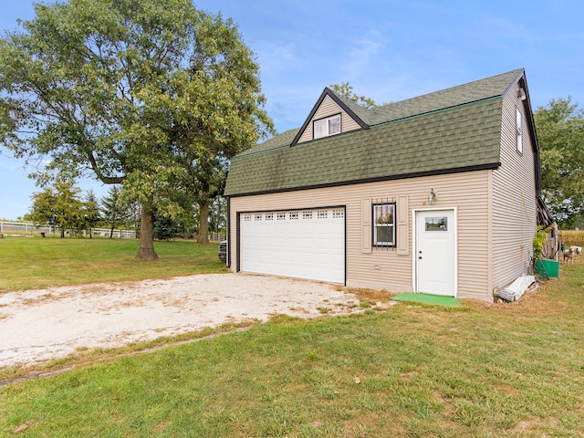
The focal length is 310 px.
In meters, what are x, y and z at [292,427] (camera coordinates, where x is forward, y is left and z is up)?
(2.39, 0.00, -1.63)

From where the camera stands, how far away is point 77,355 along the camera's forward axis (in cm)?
398

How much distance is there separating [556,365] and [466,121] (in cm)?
549

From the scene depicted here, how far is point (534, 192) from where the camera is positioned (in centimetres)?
1153

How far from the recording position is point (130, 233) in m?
39.4

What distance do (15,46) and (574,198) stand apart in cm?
3854

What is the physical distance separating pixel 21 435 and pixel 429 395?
337 cm

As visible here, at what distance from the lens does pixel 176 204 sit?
14.4m

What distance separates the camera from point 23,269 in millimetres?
12359

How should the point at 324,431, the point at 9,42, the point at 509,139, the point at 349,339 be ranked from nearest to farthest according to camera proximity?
the point at 324,431, the point at 349,339, the point at 509,139, the point at 9,42

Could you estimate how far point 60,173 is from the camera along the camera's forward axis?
562 inches

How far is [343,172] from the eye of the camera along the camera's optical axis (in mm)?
9055

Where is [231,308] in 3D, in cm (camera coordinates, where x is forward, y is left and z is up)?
(641, 127, -188)

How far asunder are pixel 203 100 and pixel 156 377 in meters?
12.9

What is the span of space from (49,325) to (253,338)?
12.4 ft

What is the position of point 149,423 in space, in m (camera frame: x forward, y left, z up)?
(2.46, 1.15, -1.65)

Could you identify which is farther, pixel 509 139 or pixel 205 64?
pixel 205 64

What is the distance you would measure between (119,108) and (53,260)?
8559 mm

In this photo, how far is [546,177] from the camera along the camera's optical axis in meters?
22.9

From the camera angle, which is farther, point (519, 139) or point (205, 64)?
point (205, 64)

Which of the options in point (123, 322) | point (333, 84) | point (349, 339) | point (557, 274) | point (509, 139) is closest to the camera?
point (349, 339)

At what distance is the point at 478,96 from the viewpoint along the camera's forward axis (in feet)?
24.3

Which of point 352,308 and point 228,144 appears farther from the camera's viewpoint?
point 228,144
